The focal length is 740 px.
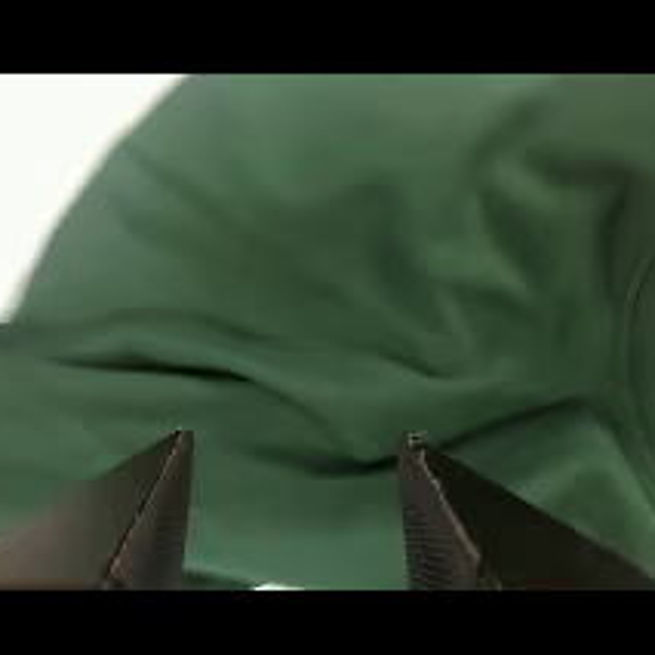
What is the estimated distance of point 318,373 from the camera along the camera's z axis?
277 mm

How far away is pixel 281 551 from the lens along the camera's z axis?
0.861ft

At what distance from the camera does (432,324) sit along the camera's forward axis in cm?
27.9

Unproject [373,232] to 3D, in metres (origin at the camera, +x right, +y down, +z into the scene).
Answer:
(0.018, -0.037, 0.286)

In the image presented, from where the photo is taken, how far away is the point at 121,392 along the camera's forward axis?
0.890 feet

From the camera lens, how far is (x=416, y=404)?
0.272 m

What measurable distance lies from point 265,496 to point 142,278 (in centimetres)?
9.5

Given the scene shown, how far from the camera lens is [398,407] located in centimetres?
27.1

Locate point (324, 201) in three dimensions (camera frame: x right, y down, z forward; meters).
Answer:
(-0.001, -0.048, 0.282)

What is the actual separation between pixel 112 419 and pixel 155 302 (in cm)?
4.7

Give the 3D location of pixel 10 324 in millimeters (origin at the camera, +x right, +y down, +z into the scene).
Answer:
(-120, -1, 276)

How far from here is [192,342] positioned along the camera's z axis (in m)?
0.276

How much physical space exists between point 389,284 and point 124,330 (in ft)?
0.333

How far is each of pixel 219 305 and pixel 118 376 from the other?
4.6 centimetres

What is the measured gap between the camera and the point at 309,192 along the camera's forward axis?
0.925ft

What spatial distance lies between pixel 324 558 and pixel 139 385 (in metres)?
0.092

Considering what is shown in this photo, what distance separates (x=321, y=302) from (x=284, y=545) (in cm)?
9.1

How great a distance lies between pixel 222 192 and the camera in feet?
0.930
